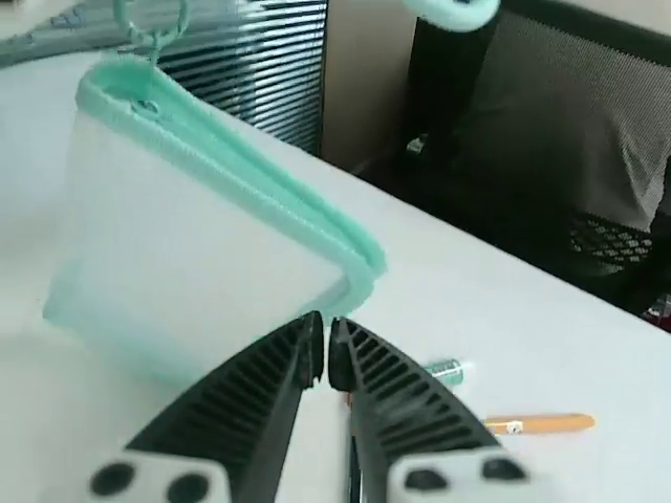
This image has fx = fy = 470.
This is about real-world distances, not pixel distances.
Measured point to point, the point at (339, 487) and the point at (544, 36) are 656 mm apart.
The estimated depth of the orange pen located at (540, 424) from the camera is 347 mm.
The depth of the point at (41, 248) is 392 mm.
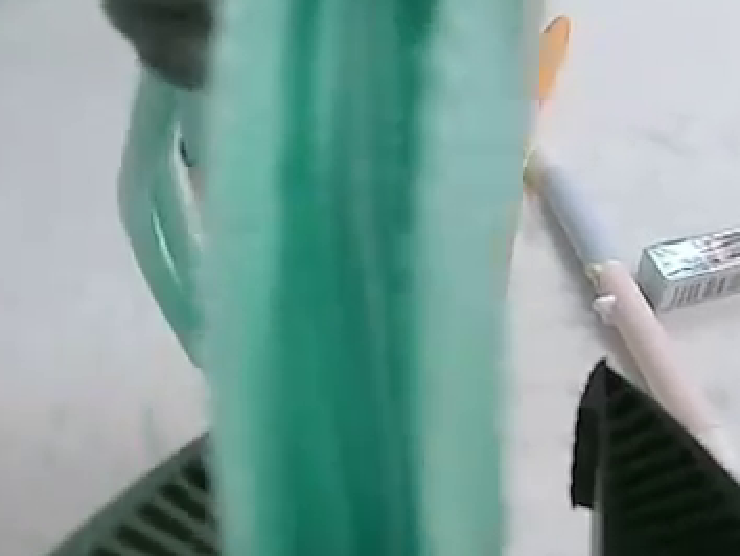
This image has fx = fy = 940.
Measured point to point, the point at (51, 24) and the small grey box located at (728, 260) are 296 mm apart.
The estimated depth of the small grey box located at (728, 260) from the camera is 303 mm.
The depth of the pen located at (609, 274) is 306 mm.
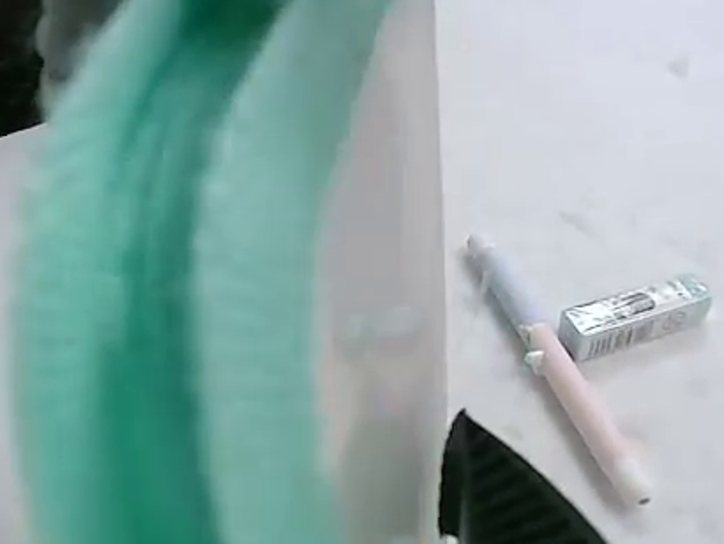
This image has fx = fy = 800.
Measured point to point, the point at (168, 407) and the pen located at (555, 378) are 222 mm apart.
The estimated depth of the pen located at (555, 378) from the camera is 307 mm.
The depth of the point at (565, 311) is 322 mm.
